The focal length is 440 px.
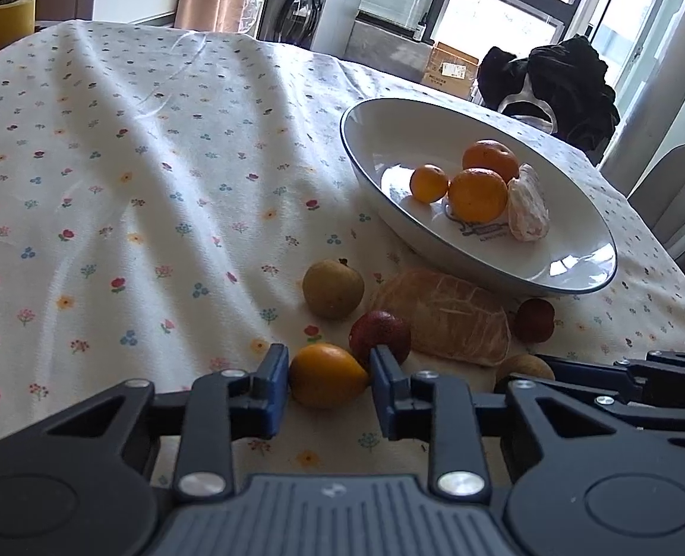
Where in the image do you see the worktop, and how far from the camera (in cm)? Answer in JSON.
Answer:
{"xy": [100, 187], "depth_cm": 21.0}

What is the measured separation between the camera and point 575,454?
0.064m

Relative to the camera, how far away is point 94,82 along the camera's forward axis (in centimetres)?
27.1

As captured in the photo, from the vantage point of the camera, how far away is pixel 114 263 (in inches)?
7.01

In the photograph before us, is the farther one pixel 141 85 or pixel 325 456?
pixel 141 85

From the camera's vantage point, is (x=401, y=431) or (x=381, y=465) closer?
(x=401, y=431)

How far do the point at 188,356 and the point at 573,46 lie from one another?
1.375 metres

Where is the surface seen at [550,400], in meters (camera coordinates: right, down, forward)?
(0.045, 0.027, 0.086)

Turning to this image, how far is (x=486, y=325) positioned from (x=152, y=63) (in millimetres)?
357

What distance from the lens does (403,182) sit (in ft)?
0.970

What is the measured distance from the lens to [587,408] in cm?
8.1

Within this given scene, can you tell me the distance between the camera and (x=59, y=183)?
0.202m

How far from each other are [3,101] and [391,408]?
1.102 feet

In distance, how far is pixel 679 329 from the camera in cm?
29.4

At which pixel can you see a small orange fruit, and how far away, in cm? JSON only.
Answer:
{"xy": [327, 374], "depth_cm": 14.5}

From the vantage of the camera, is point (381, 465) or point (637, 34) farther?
point (637, 34)

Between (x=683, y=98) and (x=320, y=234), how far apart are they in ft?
4.416

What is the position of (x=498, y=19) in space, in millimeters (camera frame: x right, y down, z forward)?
(1016, -1632, 2341)

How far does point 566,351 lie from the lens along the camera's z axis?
233 mm
